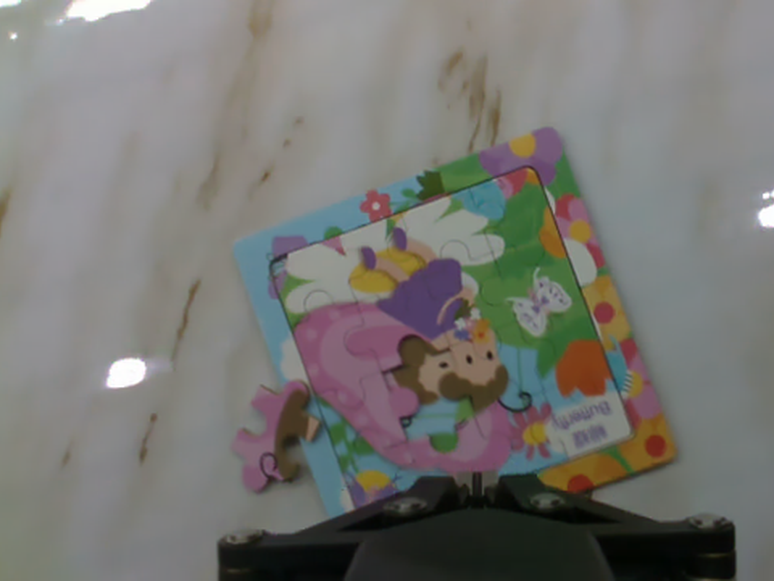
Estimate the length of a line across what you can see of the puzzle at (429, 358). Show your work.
Actual span ≈ 13.8 cm
Edge pixels: (308, 402), (615, 291)
Span in the image = √((615 - 308)² + (402 - 291)²) = 326 px
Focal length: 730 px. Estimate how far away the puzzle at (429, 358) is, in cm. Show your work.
Depth = focal length · actual span / span in the image = 730 · 13.8 / 326 = 30.9 cm
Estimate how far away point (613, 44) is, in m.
0.314
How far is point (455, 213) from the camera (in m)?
0.310
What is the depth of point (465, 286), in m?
0.309
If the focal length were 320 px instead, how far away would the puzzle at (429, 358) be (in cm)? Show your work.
Depth = focal length · actual span / span in the image = 320 · 13.8 / 326 = 13.5 cm
